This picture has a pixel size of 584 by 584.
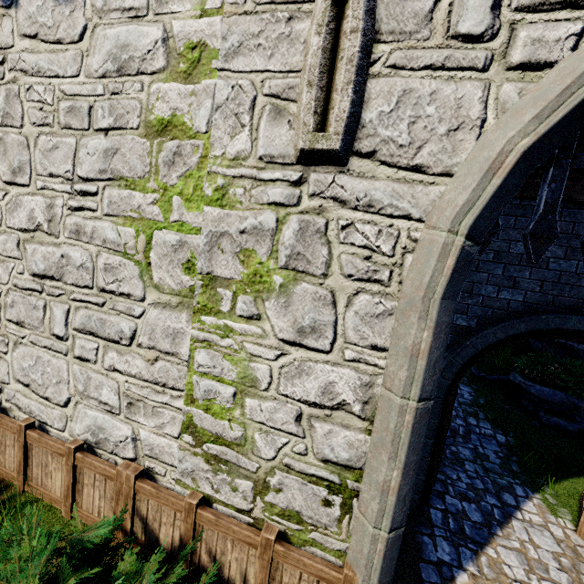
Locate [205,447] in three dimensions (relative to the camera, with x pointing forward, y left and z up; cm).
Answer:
(362, 107, -193)

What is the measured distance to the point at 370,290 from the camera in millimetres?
2855

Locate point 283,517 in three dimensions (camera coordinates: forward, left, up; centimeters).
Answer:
(338, 10, -261)

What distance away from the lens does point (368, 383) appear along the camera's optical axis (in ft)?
9.66

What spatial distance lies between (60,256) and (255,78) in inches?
139

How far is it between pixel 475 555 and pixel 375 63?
22.6 feet

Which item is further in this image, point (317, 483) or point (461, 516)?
point (461, 516)

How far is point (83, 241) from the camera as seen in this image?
3980 mm

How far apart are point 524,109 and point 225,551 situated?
5.32 m

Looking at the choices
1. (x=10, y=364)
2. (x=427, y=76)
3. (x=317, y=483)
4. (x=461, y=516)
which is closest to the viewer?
(x=427, y=76)

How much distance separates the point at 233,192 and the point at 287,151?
73 centimetres

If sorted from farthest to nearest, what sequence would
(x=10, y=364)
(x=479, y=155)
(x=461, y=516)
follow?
(x=461, y=516) → (x=10, y=364) → (x=479, y=155)

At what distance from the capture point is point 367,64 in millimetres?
2656

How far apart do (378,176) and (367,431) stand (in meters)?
2.53

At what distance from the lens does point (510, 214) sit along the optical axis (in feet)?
15.0

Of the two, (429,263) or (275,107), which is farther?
(275,107)

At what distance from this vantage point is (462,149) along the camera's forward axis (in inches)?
99.0

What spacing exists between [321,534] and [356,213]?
349cm

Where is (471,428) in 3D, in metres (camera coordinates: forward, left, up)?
(8.21, -5.04, -3.84)

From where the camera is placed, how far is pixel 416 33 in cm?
254

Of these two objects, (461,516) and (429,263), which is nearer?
(429,263)

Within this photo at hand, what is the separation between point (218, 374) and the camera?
347 cm

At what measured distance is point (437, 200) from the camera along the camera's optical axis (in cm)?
254
